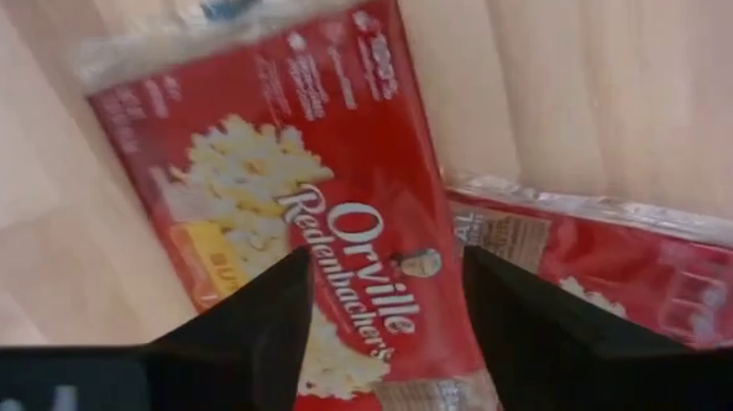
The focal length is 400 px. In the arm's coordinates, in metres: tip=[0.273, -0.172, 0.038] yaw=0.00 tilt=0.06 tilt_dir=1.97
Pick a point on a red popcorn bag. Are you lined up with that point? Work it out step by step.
Red popcorn bag: at (649, 259)
Where the gripper would land: (389, 221)
Offset right in the picture ≈ 0.098 m
Offset up in the picture ≈ -0.017 m
Picture right, in the arm's axes = (cos(yaw), sin(yaw)) = (cos(0.00), sin(0.00)) = (1.000, 0.000)
Picture up, in the arm's axes = (-sin(yaw), cos(yaw)) = (0.000, 1.000)
Move = offset right × picture right + offset up × picture up = 0.098 × (1.000, 0.000) + (-0.017) × (0.000, 1.000) = (0.098, -0.017) m
Target = tip + move = (0.273, -0.172) + (0.098, -0.017) = (0.371, -0.189) m
Distance to move = √(0.098² + (-0.017)²) = 0.099 m
Lined up (within 0.02 m)? 0.099 ≥ 0.02, so no
